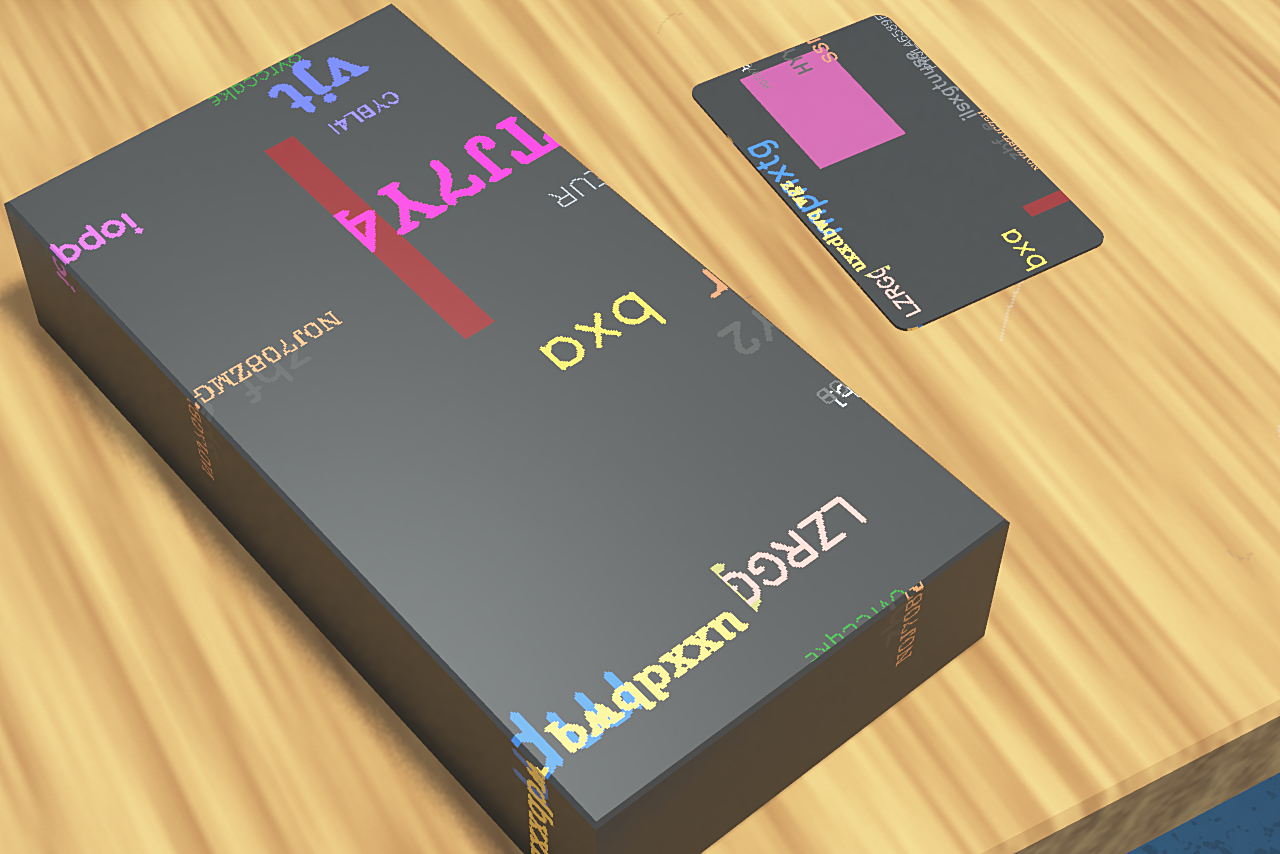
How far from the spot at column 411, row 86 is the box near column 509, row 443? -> They're about 9.6 centimeters apart.
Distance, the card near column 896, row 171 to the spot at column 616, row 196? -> Straight line: 8.4 centimeters.
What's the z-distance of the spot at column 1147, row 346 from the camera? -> Its depth is about 46.2 centimeters.
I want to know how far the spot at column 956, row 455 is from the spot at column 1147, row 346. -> That's roughly 5.1 centimeters.
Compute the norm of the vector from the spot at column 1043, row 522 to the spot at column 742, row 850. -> About 9.3 centimeters apart.
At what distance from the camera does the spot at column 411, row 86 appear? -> Roughly 45.6 centimeters from the viewpoint.
